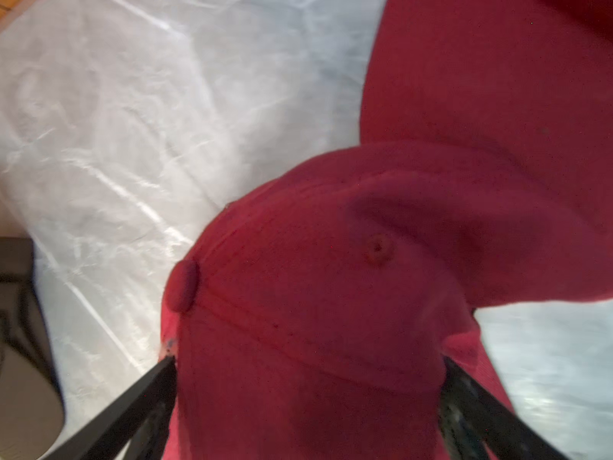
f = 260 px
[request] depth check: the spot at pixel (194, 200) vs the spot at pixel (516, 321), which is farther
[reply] the spot at pixel (194, 200)
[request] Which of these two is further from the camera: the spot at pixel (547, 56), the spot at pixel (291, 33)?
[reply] the spot at pixel (291, 33)
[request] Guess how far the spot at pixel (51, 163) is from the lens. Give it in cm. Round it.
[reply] 24 centimeters
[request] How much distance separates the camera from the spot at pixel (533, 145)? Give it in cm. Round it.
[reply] 11 centimeters
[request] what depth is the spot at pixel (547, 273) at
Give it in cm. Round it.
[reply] 11 centimeters
